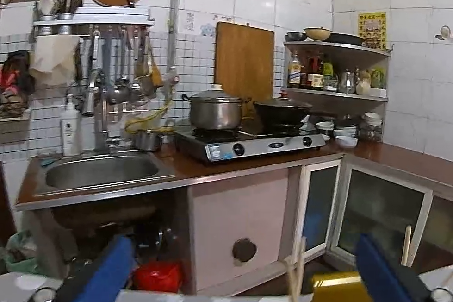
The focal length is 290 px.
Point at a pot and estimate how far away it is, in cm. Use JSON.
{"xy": [214, 111], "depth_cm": 120.3}
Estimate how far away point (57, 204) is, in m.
0.72
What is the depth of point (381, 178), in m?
1.31
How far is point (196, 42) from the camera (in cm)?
145.1
